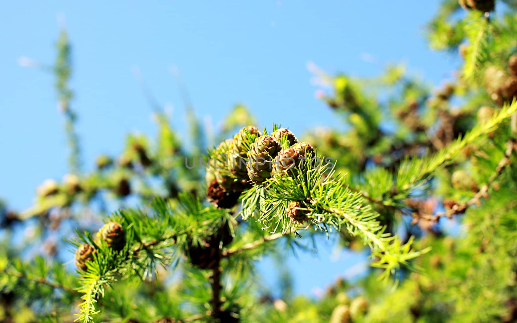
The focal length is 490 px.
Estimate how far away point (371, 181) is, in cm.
28.1
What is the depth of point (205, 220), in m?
0.265
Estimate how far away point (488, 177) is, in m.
0.315
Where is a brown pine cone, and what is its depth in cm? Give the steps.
Pixel: (209, 248)
Opposite edges: (192, 264), (229, 230)
Size in the image = sqrt((229 - 192)**2 + (264 - 230)**2) = 50 px
Physical size ~ 2.8 cm
Depth = focal length * physical size / size in the image = 490 * 2.8 / 50 = 27.4 cm
